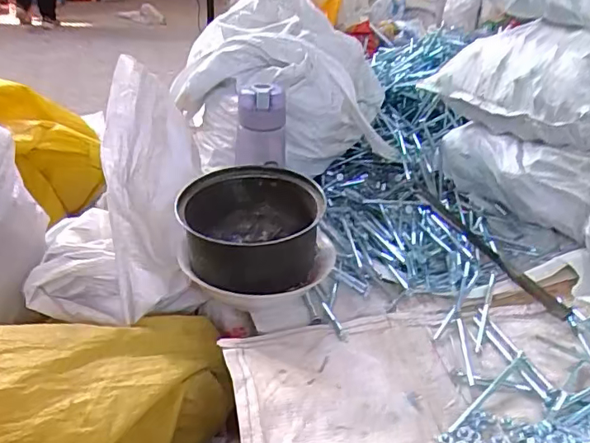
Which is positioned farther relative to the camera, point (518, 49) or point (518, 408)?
point (518, 49)

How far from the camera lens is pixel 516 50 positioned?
864 mm

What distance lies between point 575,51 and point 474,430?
1.782ft

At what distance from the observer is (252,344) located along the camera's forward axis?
1.949 feet

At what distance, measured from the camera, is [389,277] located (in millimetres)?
750

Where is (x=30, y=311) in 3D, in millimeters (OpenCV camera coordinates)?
(-317, 108, 633)

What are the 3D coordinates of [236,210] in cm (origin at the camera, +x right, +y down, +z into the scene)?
(-8.2, -1.5, 74.1)

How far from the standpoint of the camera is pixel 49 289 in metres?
0.650

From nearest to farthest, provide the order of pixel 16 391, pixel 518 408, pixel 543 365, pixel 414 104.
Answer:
1. pixel 16 391
2. pixel 518 408
3. pixel 543 365
4. pixel 414 104

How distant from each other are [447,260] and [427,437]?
321 mm

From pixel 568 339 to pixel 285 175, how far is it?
0.404m

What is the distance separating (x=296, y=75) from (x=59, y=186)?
0.497 m

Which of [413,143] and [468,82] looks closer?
[468,82]

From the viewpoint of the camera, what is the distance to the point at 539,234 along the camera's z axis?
876 millimetres

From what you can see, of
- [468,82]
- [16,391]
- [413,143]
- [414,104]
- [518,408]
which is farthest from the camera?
[414,104]

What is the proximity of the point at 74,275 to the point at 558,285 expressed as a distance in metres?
0.656

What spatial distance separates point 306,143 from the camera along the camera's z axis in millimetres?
877

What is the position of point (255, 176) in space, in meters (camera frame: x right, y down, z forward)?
(-0.052, -0.058, 0.697)

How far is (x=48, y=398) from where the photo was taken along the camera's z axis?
0.507 meters

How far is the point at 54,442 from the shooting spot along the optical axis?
0.488m

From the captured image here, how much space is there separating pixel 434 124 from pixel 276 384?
78.6cm

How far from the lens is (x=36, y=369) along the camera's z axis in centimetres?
52.1

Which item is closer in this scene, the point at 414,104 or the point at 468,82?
the point at 468,82
